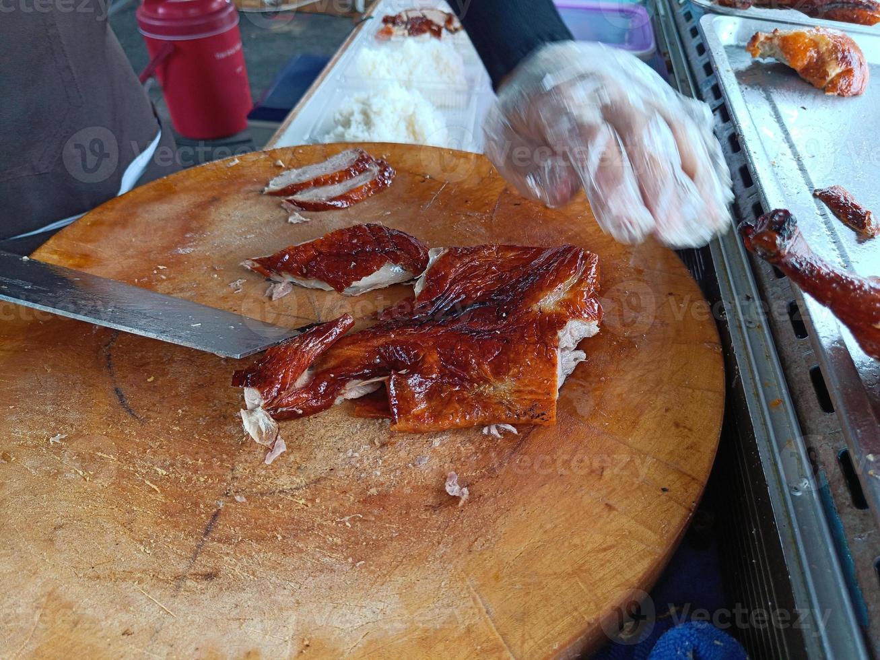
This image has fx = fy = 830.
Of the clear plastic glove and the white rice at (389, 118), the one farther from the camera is the white rice.
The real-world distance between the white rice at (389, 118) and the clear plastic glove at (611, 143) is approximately 12.8 inches.
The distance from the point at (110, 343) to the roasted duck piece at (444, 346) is 7.6 inches.
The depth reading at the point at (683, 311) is 18.4 inches.
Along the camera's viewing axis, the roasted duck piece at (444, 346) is 17.3 inches out.
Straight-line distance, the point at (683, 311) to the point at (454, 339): 5.2 inches.
